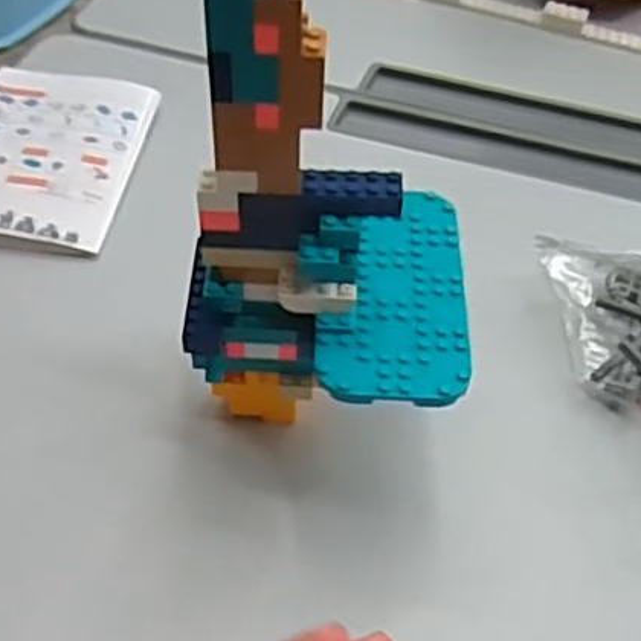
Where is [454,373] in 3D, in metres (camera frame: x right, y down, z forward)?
(0.053, 0.022, 0.367)

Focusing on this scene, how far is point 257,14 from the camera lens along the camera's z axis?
30.9 cm

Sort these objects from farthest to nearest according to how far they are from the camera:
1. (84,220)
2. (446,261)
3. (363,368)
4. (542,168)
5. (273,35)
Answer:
1. (542,168)
2. (84,220)
3. (446,261)
4. (363,368)
5. (273,35)

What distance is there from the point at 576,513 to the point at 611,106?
0.348 metres

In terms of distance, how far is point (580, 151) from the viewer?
617mm

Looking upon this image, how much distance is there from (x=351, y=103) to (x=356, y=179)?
286 mm

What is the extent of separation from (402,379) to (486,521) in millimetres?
97

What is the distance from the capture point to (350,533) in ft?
1.339

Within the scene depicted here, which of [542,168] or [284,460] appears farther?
[542,168]

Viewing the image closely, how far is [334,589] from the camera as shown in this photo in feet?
1.280

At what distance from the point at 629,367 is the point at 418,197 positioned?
137 mm

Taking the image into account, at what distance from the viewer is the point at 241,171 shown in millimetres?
353

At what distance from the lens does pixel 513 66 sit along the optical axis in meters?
0.685

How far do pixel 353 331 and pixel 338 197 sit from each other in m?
0.055

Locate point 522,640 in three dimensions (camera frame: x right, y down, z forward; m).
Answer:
(0.089, 0.140, 0.387)

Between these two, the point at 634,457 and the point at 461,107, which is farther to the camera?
the point at 461,107

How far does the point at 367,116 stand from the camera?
0.629 m

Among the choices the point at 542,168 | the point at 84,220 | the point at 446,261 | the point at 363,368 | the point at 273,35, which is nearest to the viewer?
the point at 273,35

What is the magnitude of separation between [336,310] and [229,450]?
100 millimetres

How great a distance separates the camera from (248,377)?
0.425m

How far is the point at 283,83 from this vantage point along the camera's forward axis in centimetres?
32.5

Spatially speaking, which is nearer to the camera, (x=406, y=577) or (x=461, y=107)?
(x=406, y=577)

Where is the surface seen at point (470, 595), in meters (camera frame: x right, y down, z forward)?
(0.067, 0.122, 0.394)
